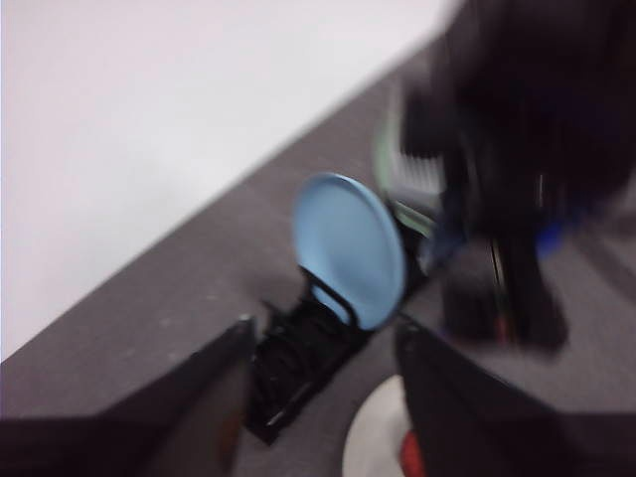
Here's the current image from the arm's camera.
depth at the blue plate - 568 mm
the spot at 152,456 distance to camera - 70 mm
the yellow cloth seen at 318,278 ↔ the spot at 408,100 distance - Not in view
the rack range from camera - 560 mm
